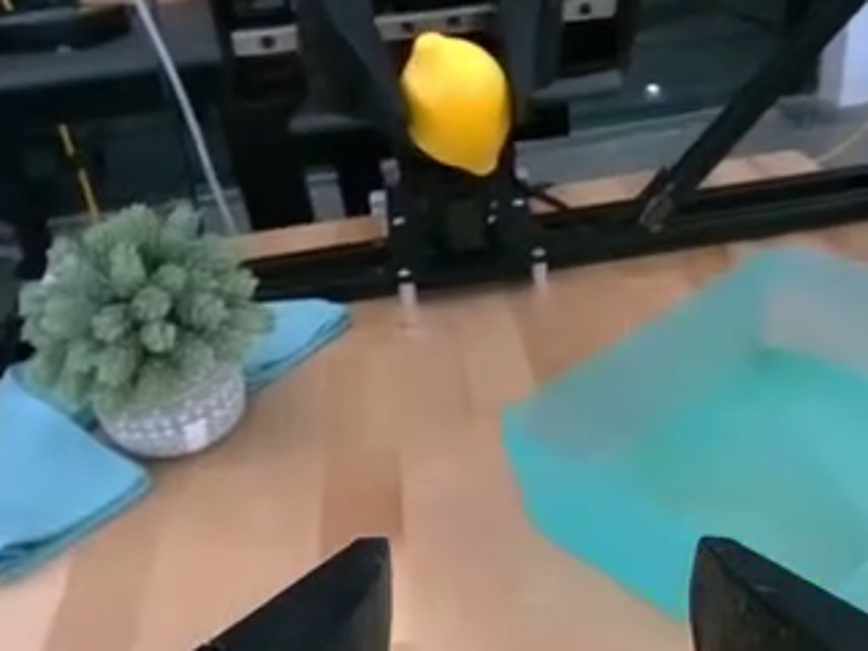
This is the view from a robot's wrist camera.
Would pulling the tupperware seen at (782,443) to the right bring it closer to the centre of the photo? no
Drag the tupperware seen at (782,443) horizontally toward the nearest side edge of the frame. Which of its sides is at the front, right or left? right
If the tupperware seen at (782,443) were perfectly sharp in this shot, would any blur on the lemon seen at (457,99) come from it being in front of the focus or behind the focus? in front of the focus
